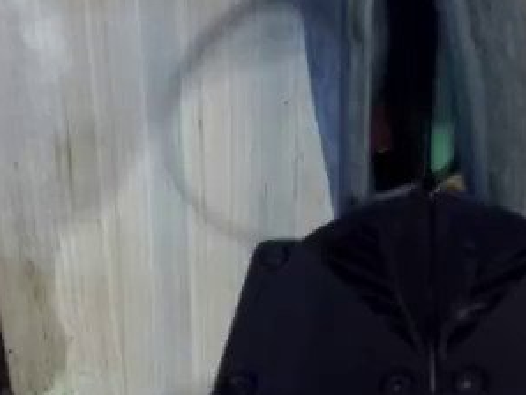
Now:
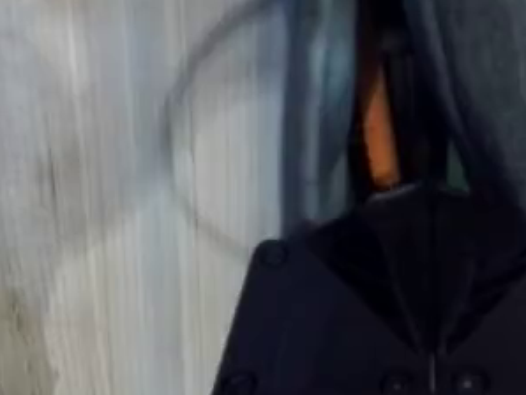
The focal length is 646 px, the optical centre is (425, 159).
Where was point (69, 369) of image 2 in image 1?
[83, 335]
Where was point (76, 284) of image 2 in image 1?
[91, 254]
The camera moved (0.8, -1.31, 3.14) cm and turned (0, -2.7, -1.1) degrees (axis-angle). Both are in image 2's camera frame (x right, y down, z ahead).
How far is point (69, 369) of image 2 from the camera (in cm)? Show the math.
Same point in image 1: (83, 335)
Lens distortion: small
Without the rotation = (83, 335) rotated by (0, 2.7, 1.1) degrees = (118, 325)
Disparity in x = 118 - 69 = 49 px
Pixels from centre = 118 - 425 = -307 px
Depth = (focal length * move right - pixels from centre * move ahead) / disparity = (646 * 0.8 - (-307) * 3.14) / 49 = (516.8 - (-963.98)) / 49 = 1480.78 / 49 = 30.2 cm
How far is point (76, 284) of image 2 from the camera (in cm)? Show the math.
Same point in image 1: (91, 254)
Lens distortion: small
Without the rotation = (91, 254) rotated by (0, 2.7, 1.1) degrees = (127, 246)
Disparity in x = 127 - 76 = 51 px
Pixels from centre = 127 - 425 = -298 px
Depth = (focal length * move right - pixels from centre * move ahead) / disparity = (646 * 0.8 - (-298) * 3.14) / 51 = (516.8 - (-935.72)) / 51 = 1452.52 / 51 = 28.5 cm
